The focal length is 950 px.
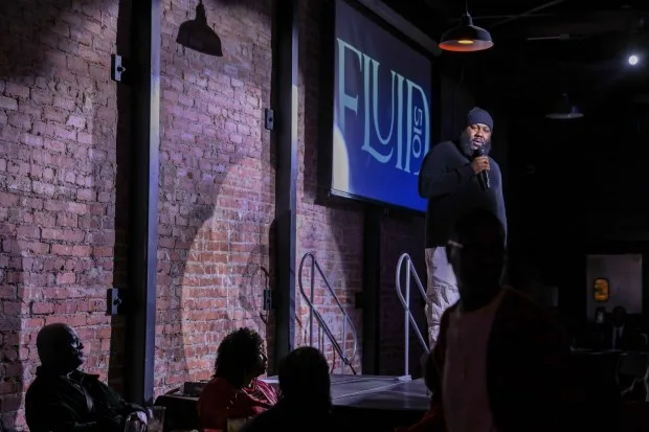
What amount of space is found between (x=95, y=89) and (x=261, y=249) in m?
2.00

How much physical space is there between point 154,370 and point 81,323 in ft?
2.19

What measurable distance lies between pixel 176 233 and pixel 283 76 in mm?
1771

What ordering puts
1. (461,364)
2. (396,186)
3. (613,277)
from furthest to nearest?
1. (613,277)
2. (396,186)
3. (461,364)

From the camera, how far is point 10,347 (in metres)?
4.60

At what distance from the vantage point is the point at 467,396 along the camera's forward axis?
2.13 meters

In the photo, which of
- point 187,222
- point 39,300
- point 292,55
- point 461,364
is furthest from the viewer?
point 292,55

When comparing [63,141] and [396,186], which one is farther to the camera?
[396,186]

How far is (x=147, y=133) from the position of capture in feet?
17.9

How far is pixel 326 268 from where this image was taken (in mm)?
7609

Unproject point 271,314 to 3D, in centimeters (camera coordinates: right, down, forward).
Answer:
(-39, 72, 691)

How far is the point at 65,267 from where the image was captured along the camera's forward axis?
496 centimetres

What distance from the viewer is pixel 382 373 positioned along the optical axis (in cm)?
845

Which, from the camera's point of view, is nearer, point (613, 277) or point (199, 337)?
point (199, 337)

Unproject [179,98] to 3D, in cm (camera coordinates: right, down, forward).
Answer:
(-90, -73, 591)

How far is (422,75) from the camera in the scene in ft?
31.0

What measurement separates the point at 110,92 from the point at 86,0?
518 mm

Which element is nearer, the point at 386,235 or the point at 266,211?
the point at 266,211

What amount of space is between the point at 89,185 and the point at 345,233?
10.4ft

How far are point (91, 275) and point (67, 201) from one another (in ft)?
1.44

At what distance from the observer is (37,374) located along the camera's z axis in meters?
4.29

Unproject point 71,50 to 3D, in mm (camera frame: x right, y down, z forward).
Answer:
(-1347, -881, 5051)

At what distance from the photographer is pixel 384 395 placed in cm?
525
